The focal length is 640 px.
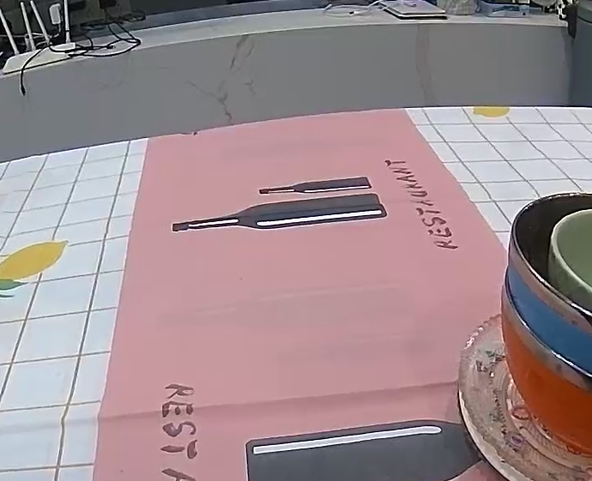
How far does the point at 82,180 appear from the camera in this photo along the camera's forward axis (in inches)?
24.80

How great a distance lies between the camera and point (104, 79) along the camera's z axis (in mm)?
1573

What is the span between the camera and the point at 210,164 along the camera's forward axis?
0.633 m

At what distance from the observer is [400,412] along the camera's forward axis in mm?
341

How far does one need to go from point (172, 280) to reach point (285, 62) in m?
1.286

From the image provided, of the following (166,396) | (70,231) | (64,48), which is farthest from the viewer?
(64,48)

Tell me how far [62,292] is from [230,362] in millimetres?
160

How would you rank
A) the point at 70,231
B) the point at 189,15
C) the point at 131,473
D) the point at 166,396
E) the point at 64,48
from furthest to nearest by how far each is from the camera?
the point at 189,15 > the point at 64,48 > the point at 70,231 > the point at 166,396 > the point at 131,473

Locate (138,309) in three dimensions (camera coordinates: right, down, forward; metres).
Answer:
(-0.109, 0.047, 0.433)

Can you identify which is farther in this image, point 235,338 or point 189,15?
point 189,15

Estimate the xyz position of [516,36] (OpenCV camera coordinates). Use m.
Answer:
(0.633, -0.599, 1.696)

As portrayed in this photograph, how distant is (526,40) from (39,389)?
1.712 meters

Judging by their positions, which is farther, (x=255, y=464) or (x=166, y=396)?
(x=166, y=396)

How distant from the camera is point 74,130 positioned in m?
1.620

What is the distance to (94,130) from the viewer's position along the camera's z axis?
1631mm

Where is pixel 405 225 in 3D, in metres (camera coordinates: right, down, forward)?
(0.088, -0.013, 0.513)

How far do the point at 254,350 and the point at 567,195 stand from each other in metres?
0.208

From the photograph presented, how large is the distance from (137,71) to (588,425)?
5.004ft

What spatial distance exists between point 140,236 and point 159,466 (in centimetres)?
24.7

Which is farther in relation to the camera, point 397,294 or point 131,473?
point 397,294

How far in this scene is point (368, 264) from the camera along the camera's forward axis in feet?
1.538

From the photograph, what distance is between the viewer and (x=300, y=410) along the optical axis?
0.347 meters

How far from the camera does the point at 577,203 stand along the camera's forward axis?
30.5 cm
